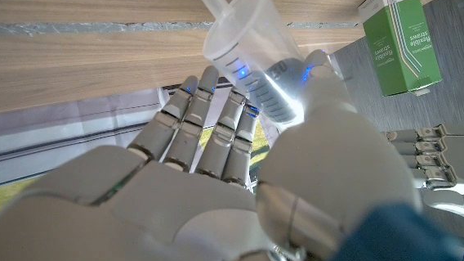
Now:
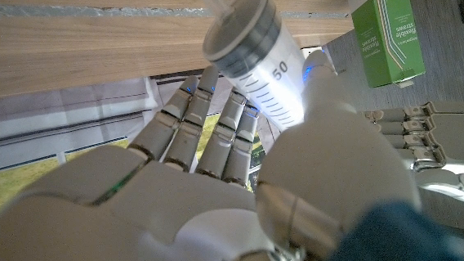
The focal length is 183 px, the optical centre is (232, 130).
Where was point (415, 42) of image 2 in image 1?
[430, 50]
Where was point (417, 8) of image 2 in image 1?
[427, 16]
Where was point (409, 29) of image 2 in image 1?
[423, 37]
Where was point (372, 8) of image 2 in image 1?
[385, 18]
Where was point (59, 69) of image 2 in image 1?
[79, 82]
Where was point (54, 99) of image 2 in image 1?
[71, 110]
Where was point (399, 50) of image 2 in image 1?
[413, 58]
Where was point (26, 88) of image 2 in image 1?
[46, 100]
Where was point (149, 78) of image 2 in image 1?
[162, 88]
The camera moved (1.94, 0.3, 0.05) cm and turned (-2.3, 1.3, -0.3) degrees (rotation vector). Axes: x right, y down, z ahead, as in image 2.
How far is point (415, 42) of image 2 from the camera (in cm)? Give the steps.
Same point in image 1: (430, 50)
Lens distortion: small, but non-square pixels can throw off triangulation
Depth by eye ≈ 35.7 cm
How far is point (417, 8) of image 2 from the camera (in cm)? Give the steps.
Same point in image 1: (427, 16)
Lens distortion: small, but non-square pixels can throw off triangulation
Depth by eye ≈ 125.7 cm
